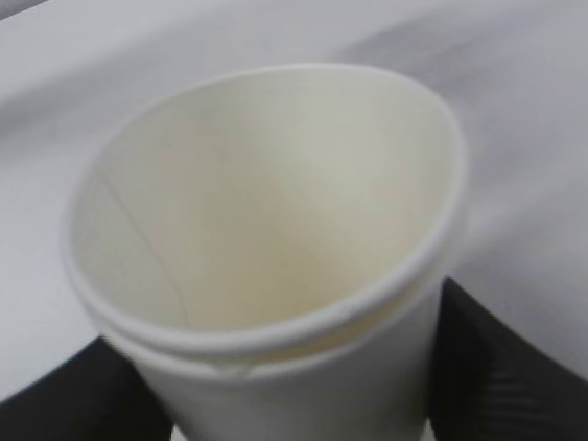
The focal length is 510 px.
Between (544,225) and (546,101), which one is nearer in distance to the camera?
(544,225)

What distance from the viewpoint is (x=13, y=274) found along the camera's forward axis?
265 mm

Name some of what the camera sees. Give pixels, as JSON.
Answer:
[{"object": "cup", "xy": [274, 225]}]

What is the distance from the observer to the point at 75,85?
1.362 ft

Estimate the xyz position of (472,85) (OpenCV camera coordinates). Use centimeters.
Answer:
(9.3, -7.0, 26.2)

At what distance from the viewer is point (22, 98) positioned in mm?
426

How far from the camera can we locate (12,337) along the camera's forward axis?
0.234 metres

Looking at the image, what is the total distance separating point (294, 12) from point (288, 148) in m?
0.306

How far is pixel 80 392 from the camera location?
0.081 m

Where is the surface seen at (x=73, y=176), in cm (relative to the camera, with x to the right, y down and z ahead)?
(-13.4, -2.7, 31.6)

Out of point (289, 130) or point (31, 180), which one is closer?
point (289, 130)

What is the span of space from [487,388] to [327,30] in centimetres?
31.4

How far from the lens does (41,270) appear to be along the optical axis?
0.260 meters

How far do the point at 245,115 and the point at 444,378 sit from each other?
0.073 meters

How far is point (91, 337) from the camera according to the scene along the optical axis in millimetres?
219

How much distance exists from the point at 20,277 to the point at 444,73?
0.244 m

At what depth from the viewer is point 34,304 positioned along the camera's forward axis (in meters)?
0.244

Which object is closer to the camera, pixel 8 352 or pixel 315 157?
pixel 315 157
